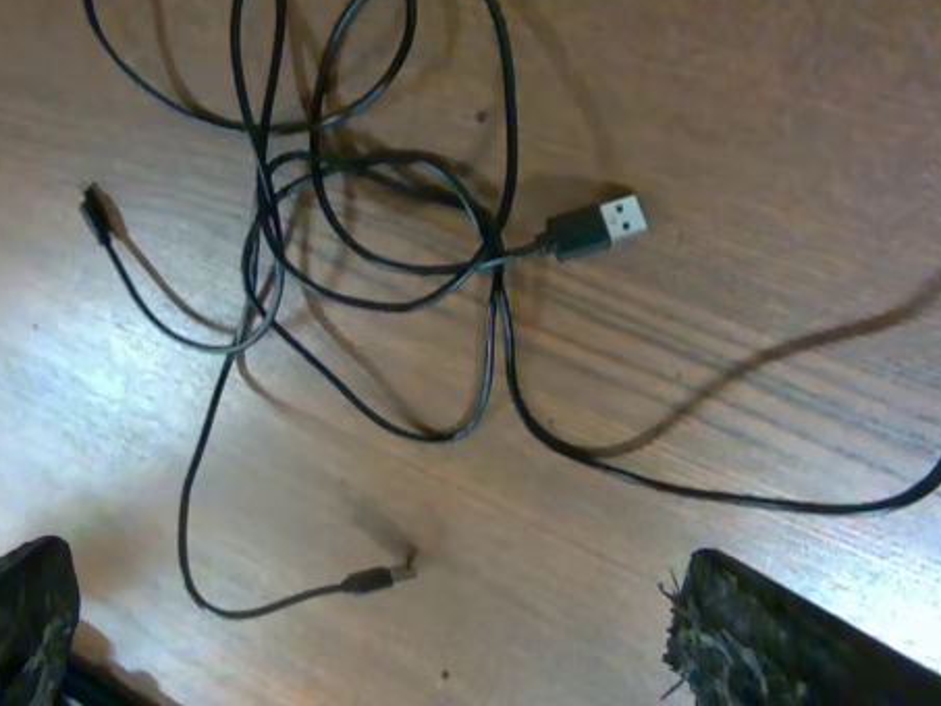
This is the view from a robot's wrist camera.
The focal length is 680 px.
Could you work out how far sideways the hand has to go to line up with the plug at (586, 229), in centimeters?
6.5 to the right
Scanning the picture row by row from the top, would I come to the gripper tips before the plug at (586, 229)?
no
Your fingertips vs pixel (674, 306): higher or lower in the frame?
lower
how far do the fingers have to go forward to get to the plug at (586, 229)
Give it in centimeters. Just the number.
14.4
